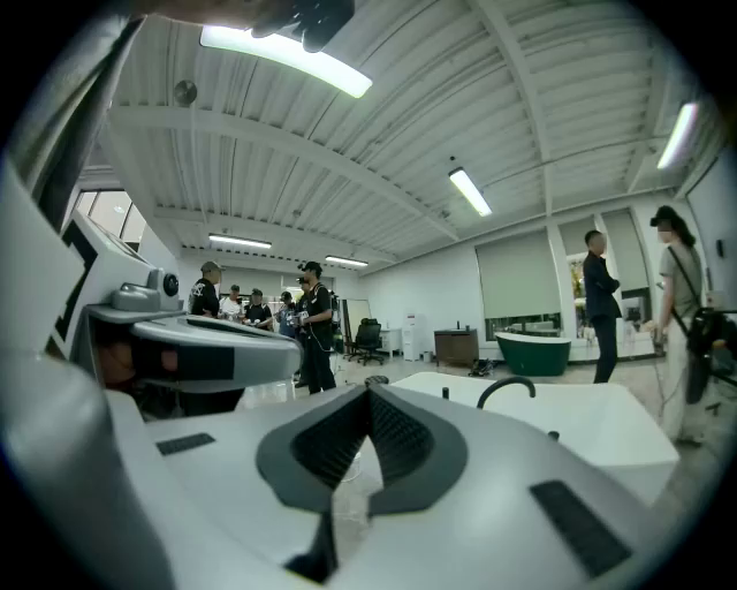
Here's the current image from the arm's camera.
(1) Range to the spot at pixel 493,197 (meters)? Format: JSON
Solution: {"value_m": 2.242}
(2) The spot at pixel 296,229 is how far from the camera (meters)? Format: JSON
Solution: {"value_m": 3.133}
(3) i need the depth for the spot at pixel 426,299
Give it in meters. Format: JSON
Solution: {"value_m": 4.277}
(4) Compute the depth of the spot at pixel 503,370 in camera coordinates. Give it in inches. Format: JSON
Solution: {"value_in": 96.7}
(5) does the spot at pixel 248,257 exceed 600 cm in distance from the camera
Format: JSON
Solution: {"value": false}
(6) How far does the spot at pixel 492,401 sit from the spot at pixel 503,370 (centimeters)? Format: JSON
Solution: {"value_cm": 227.4}
